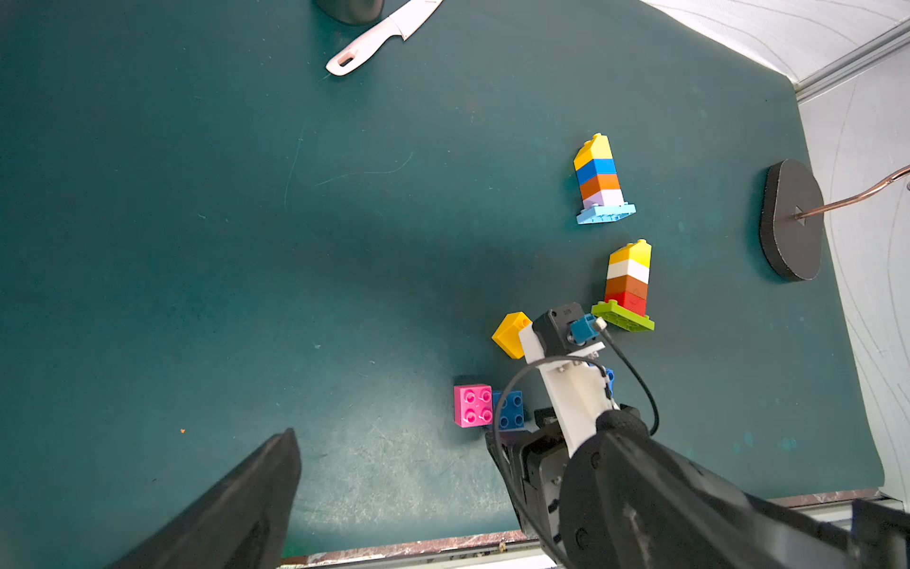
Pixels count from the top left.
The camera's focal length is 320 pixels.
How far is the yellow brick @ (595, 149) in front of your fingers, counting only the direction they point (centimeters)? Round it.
34 cm.

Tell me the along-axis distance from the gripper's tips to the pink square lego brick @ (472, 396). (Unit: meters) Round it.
0.15 m.

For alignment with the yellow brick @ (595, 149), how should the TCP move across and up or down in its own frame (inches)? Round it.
Right by 7 in; up by 2 in.

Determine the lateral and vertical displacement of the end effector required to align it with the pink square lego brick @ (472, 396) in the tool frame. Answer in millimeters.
Right by 20 mm; down by 136 mm.

